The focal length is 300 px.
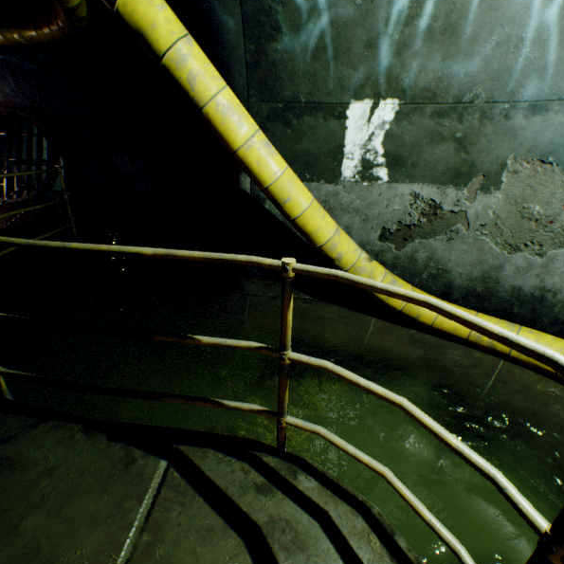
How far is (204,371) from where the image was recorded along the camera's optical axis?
13.1 ft

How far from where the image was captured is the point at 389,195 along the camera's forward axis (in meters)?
4.12

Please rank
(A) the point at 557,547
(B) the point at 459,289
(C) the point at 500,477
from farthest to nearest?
(B) the point at 459,289 > (C) the point at 500,477 > (A) the point at 557,547

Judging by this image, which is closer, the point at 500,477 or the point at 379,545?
the point at 500,477

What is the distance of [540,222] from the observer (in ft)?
11.0

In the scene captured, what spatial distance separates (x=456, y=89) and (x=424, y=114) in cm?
37

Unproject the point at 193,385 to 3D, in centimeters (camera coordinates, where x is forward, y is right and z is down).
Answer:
(375, -108, 127)

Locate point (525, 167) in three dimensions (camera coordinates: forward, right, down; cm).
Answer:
(330, 269, -127)

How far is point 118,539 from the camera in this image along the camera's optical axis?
4.77 ft

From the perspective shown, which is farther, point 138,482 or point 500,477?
point 138,482

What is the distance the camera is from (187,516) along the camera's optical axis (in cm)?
155

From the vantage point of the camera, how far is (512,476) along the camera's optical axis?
276 centimetres

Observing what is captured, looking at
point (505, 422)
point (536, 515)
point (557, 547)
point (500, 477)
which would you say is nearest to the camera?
point (557, 547)

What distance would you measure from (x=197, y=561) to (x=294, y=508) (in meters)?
0.50

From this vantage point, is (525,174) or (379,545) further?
(525,174)

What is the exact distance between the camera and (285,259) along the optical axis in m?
1.41

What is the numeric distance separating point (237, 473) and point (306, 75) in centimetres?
409

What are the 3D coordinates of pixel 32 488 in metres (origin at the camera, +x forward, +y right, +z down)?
(1.66, -1.34, 1.11)

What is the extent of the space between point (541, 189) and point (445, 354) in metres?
2.20

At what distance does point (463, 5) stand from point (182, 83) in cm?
274

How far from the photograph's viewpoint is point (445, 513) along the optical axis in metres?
2.49

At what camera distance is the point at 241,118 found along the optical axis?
9.92ft

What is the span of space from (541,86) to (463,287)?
2318mm
